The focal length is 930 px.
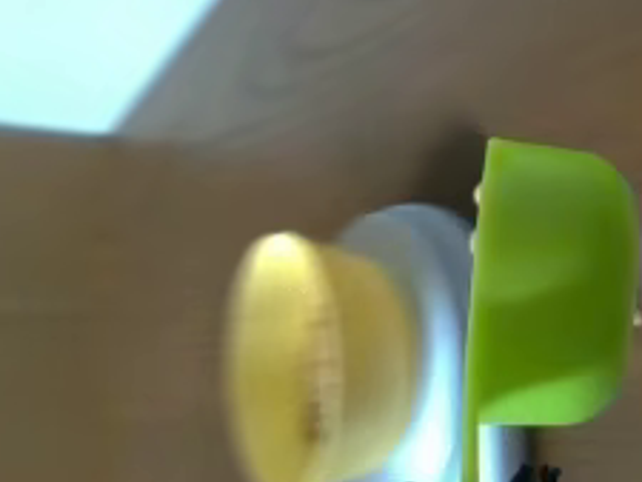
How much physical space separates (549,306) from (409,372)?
0.28m

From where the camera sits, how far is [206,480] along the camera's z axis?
0.77 meters

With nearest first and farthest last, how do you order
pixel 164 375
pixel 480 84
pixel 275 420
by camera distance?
pixel 480 84
pixel 275 420
pixel 164 375

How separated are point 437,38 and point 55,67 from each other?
2.025 ft

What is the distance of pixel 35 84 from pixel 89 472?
0.46 meters

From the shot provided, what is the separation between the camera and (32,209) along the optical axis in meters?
1.16

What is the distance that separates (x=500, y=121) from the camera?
1.356ft

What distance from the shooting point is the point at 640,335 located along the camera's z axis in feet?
1.07

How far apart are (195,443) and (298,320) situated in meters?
0.38

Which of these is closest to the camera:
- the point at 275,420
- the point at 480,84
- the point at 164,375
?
the point at 480,84

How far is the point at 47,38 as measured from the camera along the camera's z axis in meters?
0.92

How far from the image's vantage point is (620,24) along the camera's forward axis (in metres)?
0.34

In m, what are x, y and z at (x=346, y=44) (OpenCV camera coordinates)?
(0.018, -0.120, 0.570)

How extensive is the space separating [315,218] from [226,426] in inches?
8.70

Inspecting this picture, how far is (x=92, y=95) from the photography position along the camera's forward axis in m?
1.07

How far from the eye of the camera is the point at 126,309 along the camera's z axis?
3.456 feet

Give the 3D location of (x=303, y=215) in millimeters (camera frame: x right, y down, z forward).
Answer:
(-8, -17, 618)

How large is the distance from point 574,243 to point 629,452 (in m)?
0.24

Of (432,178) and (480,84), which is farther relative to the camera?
(432,178)

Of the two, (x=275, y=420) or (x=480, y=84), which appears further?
(x=275, y=420)

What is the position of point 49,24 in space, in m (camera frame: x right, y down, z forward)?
(-0.242, -0.198, 0.885)

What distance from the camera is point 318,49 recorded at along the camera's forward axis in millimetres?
612

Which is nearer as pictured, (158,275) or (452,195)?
(452,195)
